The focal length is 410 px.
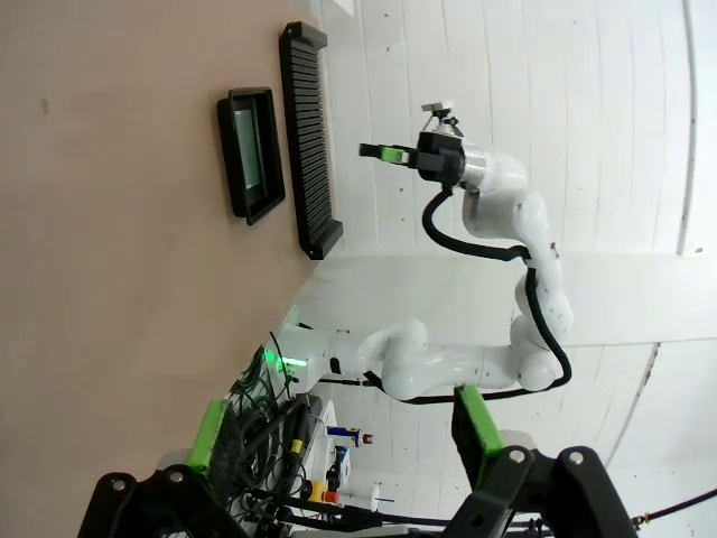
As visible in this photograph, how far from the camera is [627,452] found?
89.58 inches

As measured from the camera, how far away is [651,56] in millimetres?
1419

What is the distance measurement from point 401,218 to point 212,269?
1.574 metres

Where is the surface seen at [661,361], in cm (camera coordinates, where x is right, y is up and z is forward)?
(188.6, -54.2, 196.2)

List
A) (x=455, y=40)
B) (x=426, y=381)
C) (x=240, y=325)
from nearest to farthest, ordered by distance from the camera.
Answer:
1. (x=240, y=325)
2. (x=426, y=381)
3. (x=455, y=40)

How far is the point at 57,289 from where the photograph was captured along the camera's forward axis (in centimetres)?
26.2

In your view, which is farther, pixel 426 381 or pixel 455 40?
pixel 455 40

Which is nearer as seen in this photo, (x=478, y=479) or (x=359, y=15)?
(x=478, y=479)

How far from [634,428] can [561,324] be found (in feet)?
7.581

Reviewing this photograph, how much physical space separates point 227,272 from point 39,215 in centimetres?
31.1

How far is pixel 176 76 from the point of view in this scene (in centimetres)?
39.3

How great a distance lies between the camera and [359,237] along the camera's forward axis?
207.4cm

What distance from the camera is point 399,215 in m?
1.995

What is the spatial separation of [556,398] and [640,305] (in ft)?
2.500

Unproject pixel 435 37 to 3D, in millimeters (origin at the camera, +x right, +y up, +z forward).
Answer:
(368, 1108, 1654)

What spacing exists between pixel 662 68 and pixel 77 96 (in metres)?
2.295

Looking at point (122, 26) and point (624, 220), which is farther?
point (624, 220)

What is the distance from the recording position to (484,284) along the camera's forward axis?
1.991 meters

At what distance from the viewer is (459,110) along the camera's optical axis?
1.763 metres

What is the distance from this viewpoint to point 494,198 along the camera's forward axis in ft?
2.282

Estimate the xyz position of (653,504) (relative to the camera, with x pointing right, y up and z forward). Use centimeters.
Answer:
(228.1, -177.5, 212.4)

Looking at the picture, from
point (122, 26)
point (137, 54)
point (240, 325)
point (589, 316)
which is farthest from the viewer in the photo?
point (589, 316)

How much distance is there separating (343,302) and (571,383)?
4.754 feet
